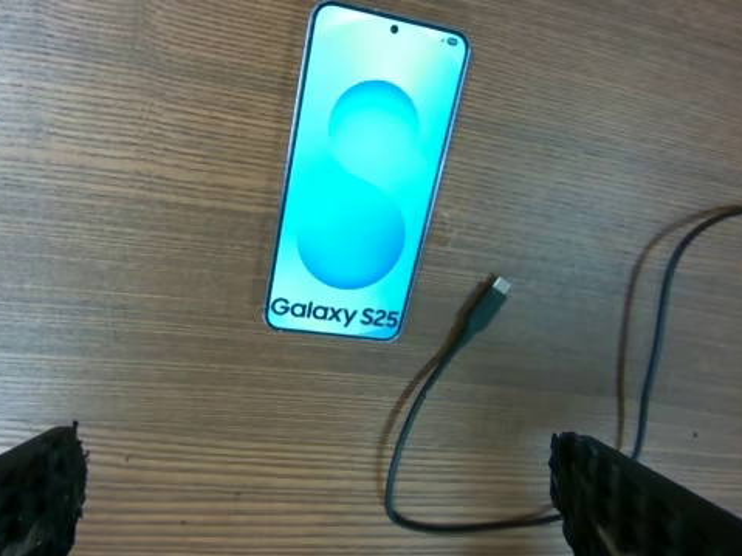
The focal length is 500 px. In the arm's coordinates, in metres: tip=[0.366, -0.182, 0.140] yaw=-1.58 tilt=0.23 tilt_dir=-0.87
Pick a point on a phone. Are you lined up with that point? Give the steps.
Phone: at (383, 61)
Where the gripper would land: (270, 258)
Error right in the picture ≈ 0.049 m
Error up in the picture ≈ 0.085 m
Picture right, in the arm's axes = (cos(yaw), sin(yaw)) = (cos(-1.58), sin(-1.58)) = (-0.009, -1.000)
Picture up, in the arm's axes = (-sin(yaw), cos(yaw)) = (1.000, -0.009)
Move = error right × picture right + error up × picture up = 0.049 × (-0.009, -1.000) + 0.085 × (1.000, -0.009) = (0.085, -0.050) m
Target = tip + move = (0.366, -0.182) + (0.085, -0.050) = (0.451, -0.232) m
Length of the move = √(0.085² + (-0.050)²) = 0.099 m
Lined up (within 0.02 m)? 0.099 ≥ 0.02, so no
